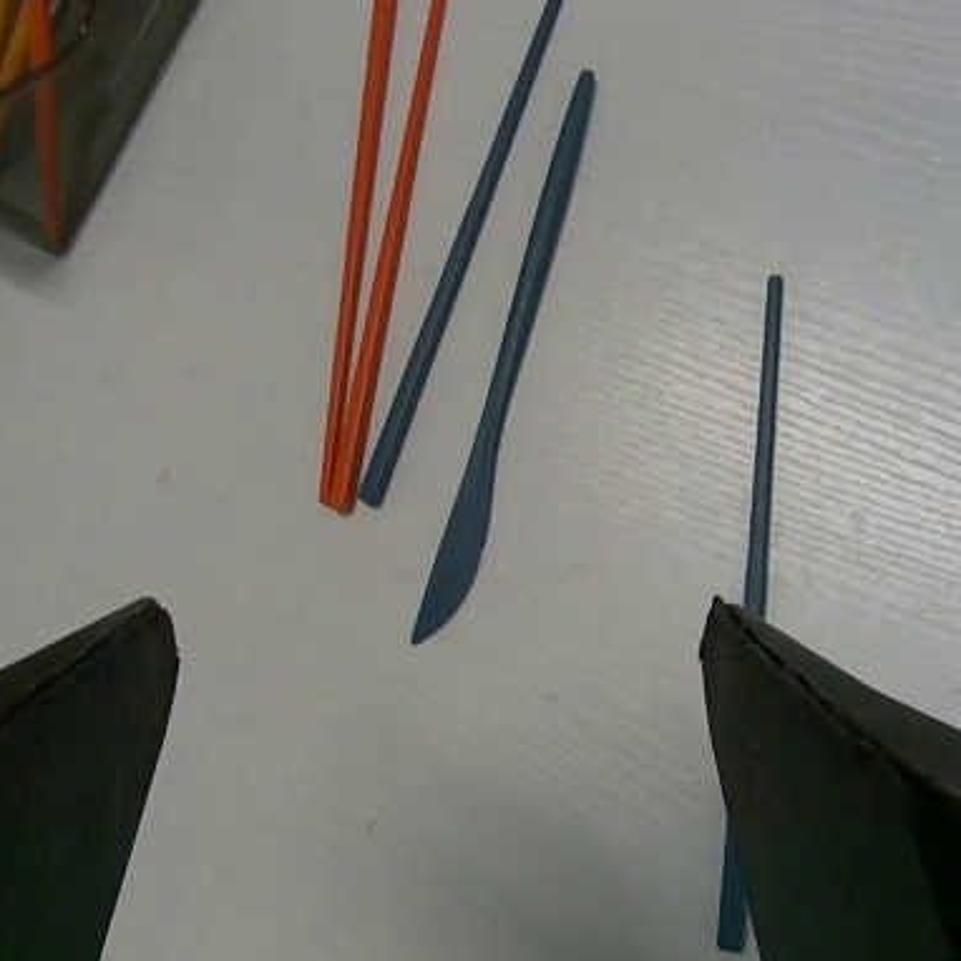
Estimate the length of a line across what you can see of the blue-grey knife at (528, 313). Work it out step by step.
Actual size ≈ 18.1 cm
Opposite edges: (436, 633), (595, 85)
Size in the image = √((595 - 436)² + (633 - 85)²) = 571 px
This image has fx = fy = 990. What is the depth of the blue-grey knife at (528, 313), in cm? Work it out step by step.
Depth = focal length × actual size / size in the image = 990 × 18.1 / 571 = 31.4 cm
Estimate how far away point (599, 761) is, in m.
0.28
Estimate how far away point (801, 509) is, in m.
0.27
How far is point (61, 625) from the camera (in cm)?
36.4
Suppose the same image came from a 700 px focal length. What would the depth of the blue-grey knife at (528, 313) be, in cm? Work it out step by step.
Depth = focal length × actual size / size in the image = 700 × 18.1 / 571 = 22.2 cm
